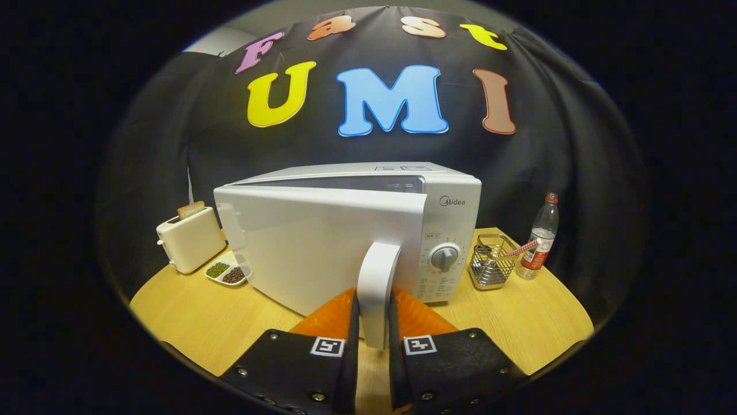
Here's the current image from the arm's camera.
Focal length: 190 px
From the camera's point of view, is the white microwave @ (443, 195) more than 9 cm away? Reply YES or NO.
YES.
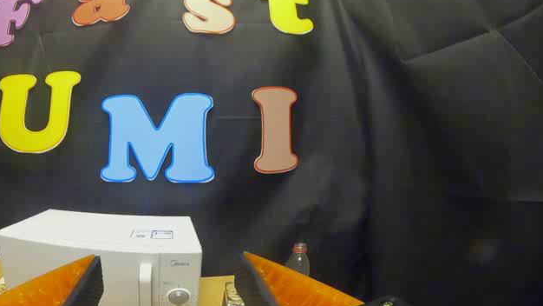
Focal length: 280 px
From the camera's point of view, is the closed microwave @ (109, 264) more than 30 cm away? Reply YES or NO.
YES.
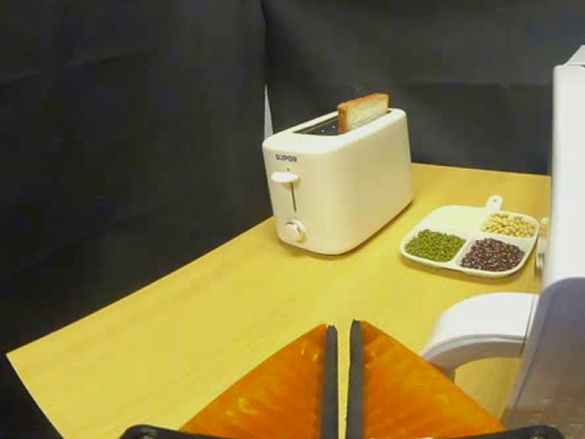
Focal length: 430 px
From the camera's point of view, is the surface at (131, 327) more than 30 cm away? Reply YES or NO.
YES.
